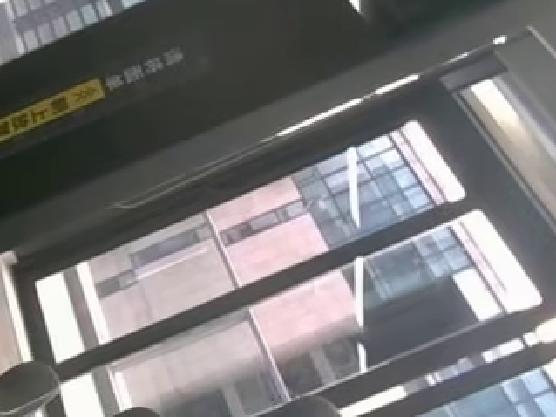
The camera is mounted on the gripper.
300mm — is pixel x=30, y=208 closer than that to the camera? no
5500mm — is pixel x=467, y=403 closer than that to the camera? yes
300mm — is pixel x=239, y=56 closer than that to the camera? no
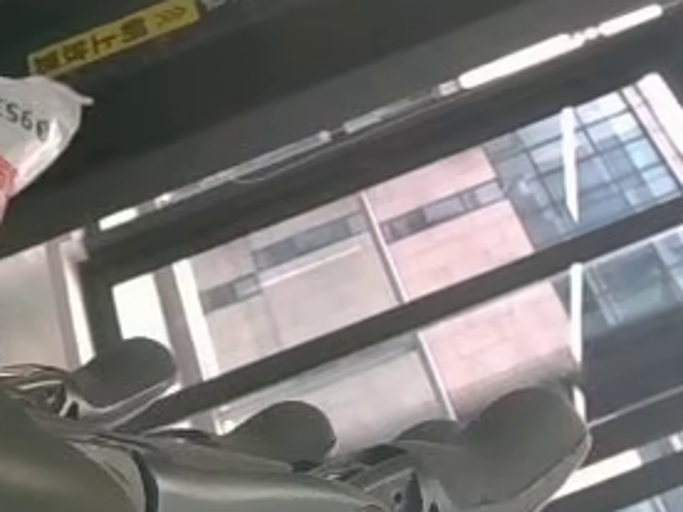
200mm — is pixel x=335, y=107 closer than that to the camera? no
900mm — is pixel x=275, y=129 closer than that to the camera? yes
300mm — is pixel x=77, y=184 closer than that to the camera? no
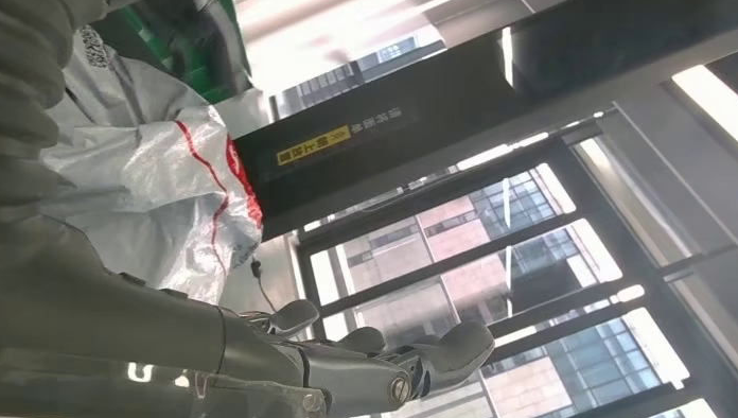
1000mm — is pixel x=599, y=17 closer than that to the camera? yes
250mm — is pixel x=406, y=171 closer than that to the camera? no
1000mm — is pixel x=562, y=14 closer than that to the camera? yes
